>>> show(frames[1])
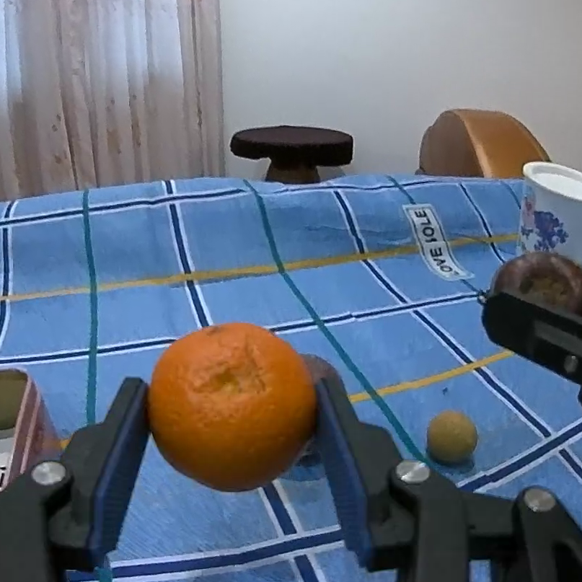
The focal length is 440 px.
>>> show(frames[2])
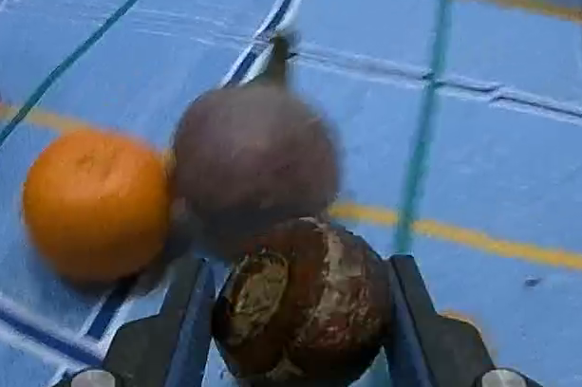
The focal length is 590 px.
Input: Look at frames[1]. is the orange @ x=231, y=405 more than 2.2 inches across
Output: No.
